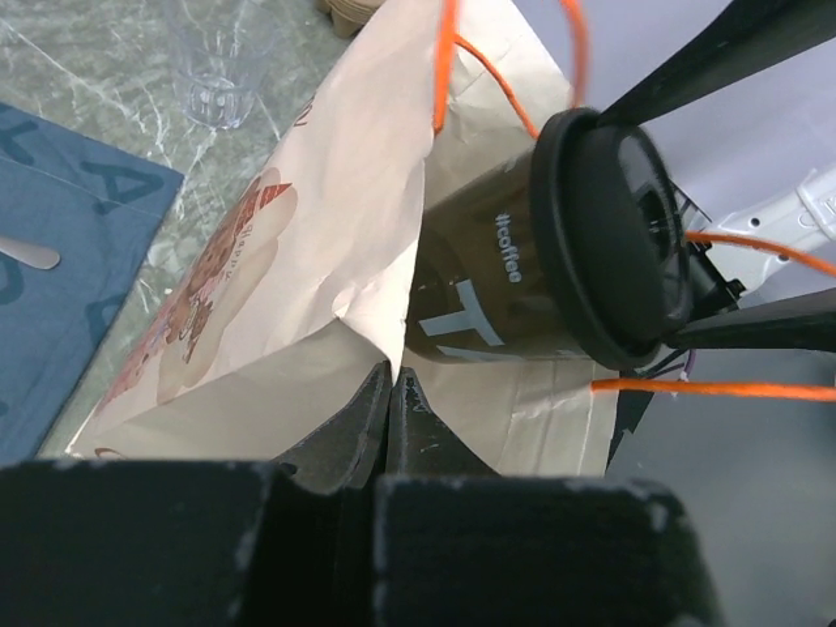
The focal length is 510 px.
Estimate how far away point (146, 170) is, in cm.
41.9
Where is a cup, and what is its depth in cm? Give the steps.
Location: (222, 39)
Endpoints: (171, 64), (268, 64)
Size in the image = 268 - 171 = 97 px
Actual size ≈ 8.9 cm
Distance from the camera = focal length × actual size / size in the image = 510 × 8.9 / 97 = 46.8 cm
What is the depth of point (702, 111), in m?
0.672
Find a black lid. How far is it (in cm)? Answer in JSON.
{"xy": [605, 218], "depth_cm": 14.0}
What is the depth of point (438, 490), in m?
0.033
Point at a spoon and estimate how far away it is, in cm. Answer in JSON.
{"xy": [42, 257], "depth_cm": 36.0}
